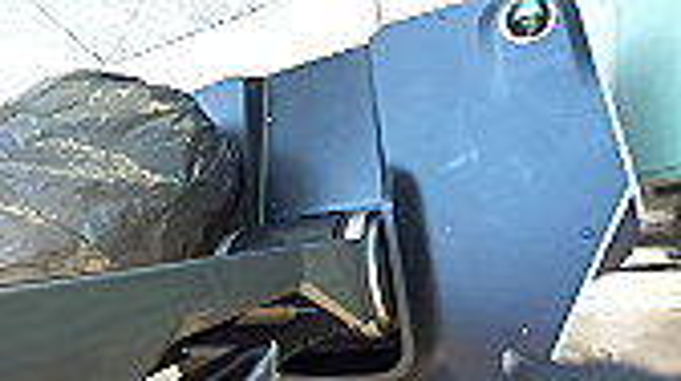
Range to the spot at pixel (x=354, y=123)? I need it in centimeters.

50.5 centimeters

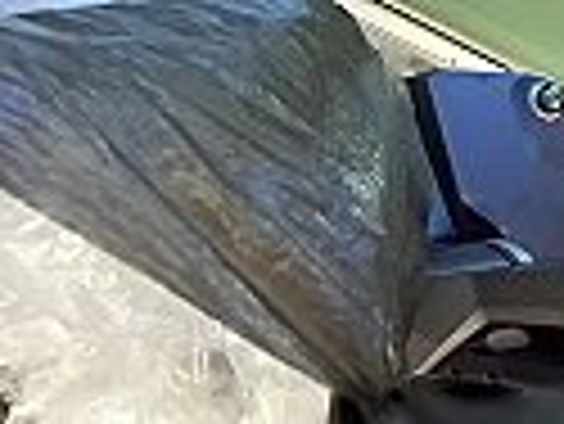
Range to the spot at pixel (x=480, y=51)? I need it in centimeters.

92.6 centimeters

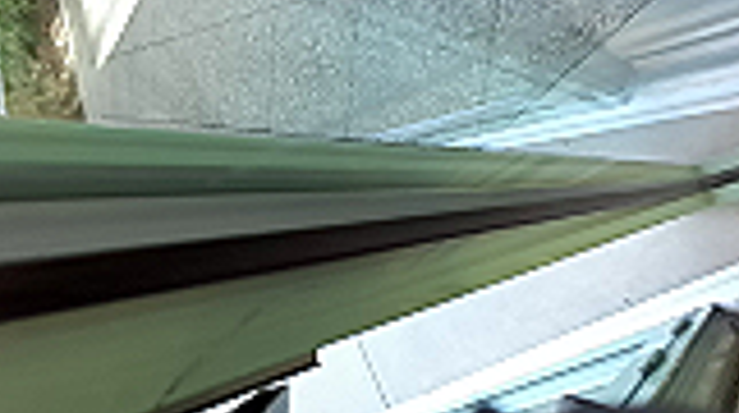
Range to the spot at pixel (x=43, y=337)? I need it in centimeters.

12.1 centimeters

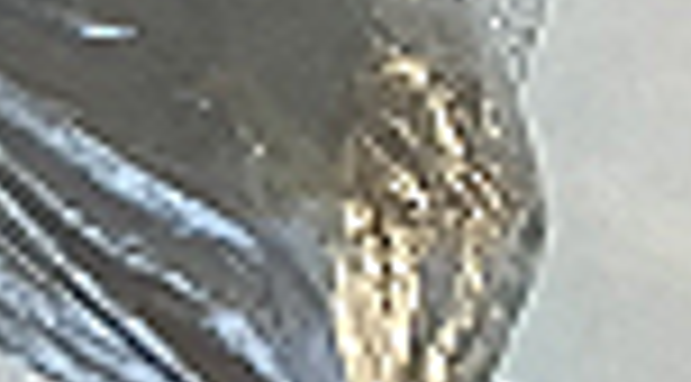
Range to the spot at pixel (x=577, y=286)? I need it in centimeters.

114.7 centimeters

